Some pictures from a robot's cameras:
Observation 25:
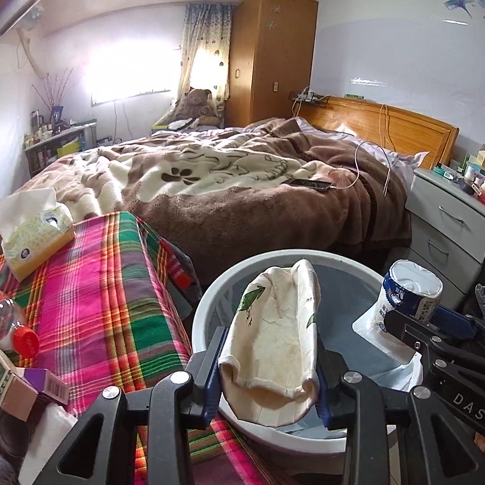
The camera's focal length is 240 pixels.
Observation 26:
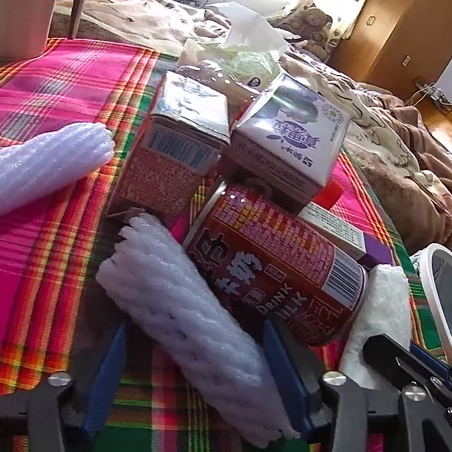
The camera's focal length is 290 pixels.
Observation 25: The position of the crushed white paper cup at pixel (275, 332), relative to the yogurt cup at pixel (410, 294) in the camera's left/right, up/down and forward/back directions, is 9.2 cm left, 1.3 cm down and 3.2 cm back.
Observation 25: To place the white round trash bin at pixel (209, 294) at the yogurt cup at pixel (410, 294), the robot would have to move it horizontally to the right in the image.
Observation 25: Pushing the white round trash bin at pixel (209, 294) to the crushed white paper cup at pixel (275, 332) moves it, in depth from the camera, closer
